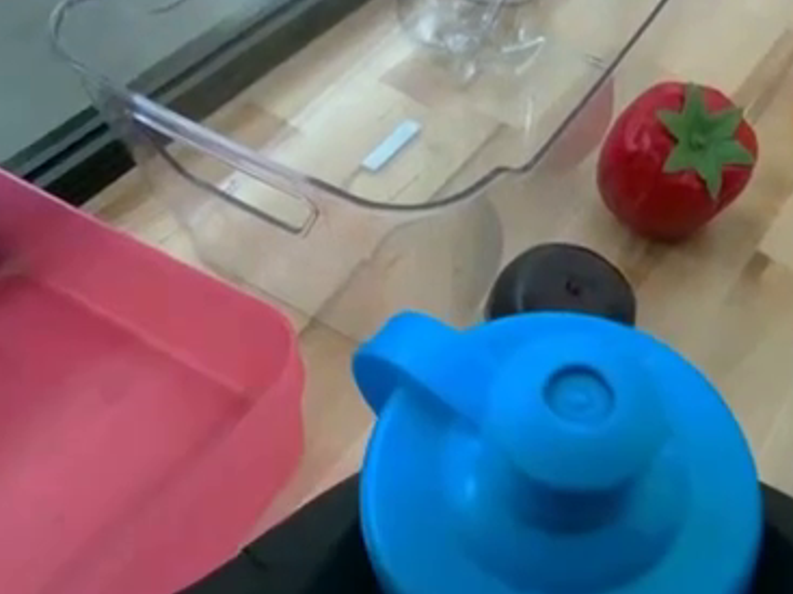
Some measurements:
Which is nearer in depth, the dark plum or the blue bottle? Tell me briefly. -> The blue bottle, by the look of it.
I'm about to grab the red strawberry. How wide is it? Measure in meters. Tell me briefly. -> About 0.07 metres.
